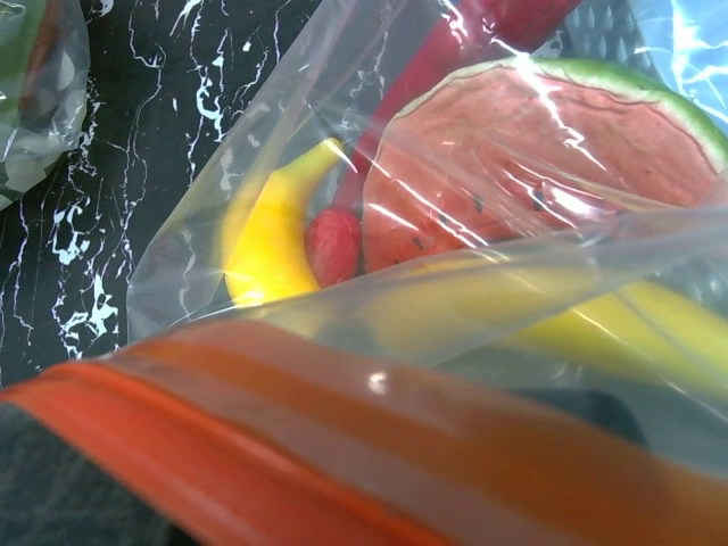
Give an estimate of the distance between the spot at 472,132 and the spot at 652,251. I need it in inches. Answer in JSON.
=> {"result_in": 3.8}
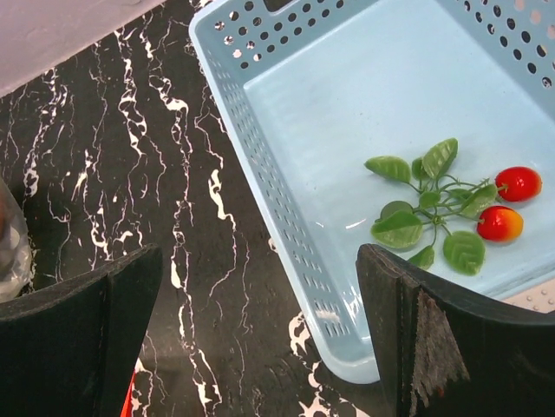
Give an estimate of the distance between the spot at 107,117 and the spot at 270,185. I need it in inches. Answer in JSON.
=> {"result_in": 11.0}
